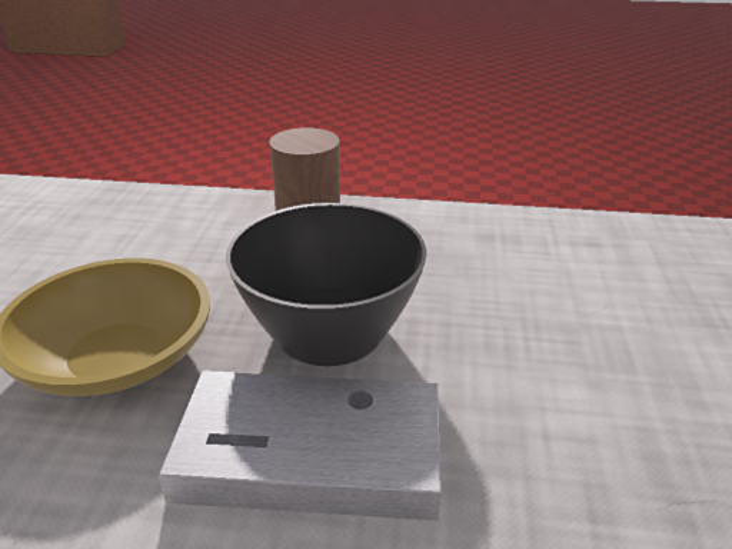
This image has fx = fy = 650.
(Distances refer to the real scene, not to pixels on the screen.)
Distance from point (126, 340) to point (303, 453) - 0.113m
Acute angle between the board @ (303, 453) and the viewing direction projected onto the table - 86 deg
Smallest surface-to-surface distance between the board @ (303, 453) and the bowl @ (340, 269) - 0.013m
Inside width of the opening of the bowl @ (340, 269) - 0.080m
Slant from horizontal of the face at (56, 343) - 31 deg
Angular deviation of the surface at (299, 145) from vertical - 90 deg
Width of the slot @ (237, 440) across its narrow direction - 0.005m
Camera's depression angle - 34 deg
